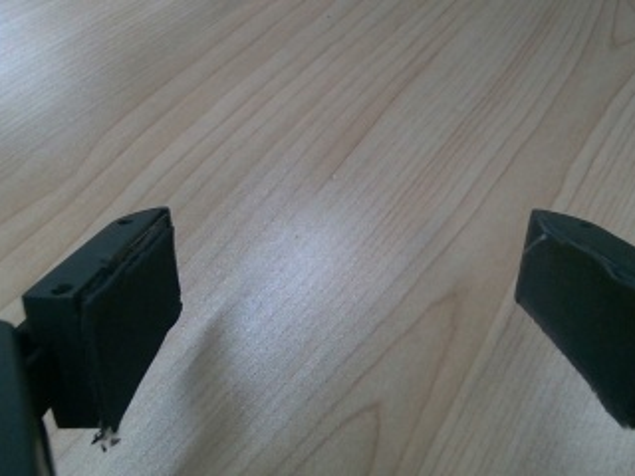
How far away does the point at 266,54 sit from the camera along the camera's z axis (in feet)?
0.571

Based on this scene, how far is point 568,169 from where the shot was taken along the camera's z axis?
0.491 feet

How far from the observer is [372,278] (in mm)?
130

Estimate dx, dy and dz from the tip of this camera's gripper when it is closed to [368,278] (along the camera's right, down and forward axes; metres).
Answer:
(0.004, 0.010, 0.019)

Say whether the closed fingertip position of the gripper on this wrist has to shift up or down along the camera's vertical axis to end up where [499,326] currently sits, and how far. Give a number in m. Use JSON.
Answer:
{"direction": "down", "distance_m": 0.024}

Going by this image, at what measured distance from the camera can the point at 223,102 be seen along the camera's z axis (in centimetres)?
16.2

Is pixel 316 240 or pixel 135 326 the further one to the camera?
pixel 316 240

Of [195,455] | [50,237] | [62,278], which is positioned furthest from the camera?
[50,237]

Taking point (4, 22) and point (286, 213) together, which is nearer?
point (286, 213)

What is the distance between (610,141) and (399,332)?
0.109m

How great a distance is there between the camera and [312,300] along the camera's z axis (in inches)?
4.99

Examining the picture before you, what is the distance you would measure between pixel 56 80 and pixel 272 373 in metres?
0.140

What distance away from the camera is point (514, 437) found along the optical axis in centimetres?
11.0

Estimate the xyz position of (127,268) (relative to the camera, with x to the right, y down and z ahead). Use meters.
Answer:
(-0.034, 0.006, 0.078)

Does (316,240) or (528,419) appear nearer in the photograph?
(528,419)

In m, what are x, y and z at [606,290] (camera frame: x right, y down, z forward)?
(0.049, 0.009, 0.072)

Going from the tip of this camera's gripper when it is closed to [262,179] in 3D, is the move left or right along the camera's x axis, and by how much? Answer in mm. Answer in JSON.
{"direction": "left", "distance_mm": 29}

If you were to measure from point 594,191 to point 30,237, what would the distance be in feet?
0.609

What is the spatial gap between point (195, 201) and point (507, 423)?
0.369ft

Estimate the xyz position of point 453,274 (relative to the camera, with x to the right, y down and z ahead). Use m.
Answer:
(0.041, 0.011, 0.131)

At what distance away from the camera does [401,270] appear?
0.131m

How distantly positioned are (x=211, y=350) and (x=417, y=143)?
98 millimetres

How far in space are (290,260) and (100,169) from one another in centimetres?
7.4

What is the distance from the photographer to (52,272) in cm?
7.1

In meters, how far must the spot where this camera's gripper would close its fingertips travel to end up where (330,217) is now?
0.030

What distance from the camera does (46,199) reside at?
0.141 meters

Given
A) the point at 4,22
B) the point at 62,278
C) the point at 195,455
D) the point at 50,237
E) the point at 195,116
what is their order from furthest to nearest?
1. the point at 4,22
2. the point at 195,116
3. the point at 50,237
4. the point at 195,455
5. the point at 62,278
